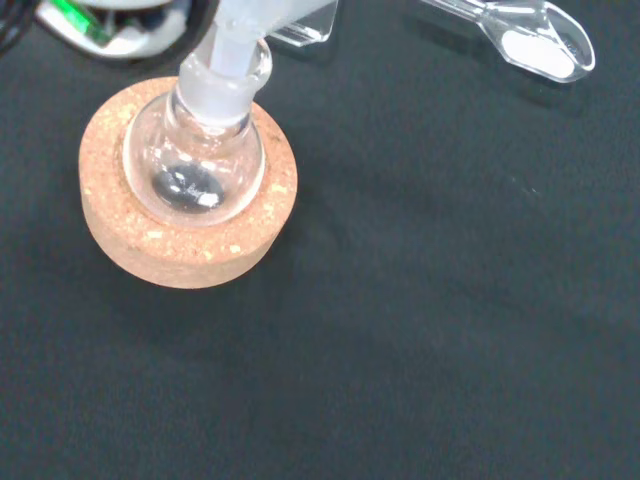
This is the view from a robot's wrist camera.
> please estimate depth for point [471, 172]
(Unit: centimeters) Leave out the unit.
30.5
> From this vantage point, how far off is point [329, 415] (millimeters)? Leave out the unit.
235
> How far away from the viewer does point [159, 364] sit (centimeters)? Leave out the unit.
22.3
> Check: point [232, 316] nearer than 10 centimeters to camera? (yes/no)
no
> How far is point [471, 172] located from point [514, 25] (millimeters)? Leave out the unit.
98
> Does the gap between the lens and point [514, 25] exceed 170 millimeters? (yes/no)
yes
